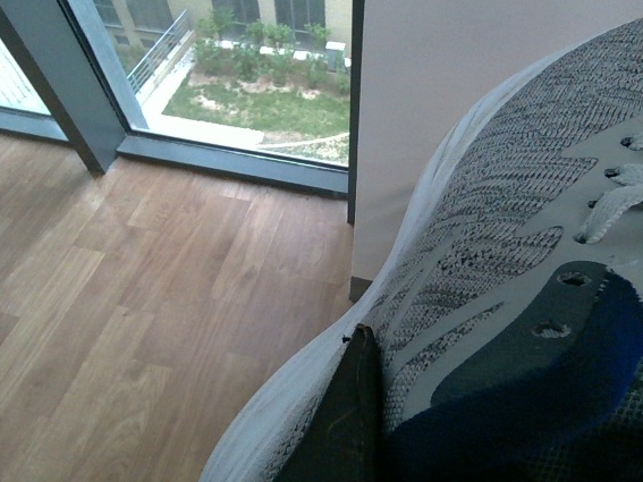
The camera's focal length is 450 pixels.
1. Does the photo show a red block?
no
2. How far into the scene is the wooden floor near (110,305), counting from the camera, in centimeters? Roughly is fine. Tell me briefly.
Along the camera's viewing axis, the wooden floor near (110,305) is 109 centimetres out.
